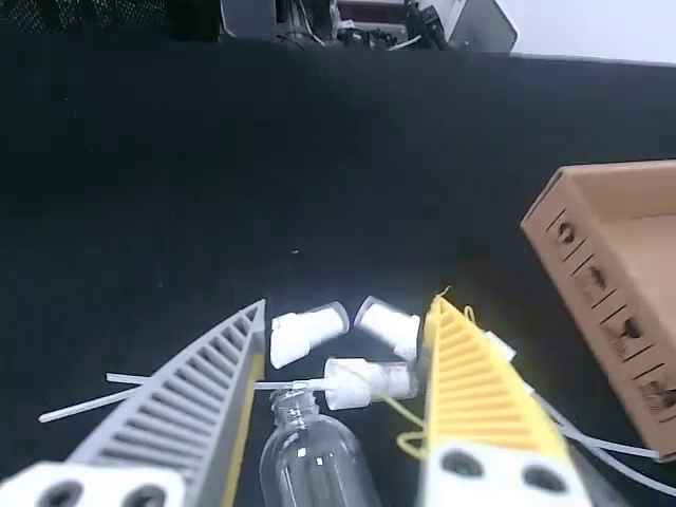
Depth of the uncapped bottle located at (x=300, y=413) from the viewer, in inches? 8.4 in.
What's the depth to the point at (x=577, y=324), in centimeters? 27.2 cm.
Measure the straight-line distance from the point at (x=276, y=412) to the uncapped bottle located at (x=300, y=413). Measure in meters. 0.013 m.
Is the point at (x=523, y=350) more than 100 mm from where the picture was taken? Yes.
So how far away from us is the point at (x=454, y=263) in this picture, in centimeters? 28.9 cm.
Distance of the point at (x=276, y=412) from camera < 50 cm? Yes.
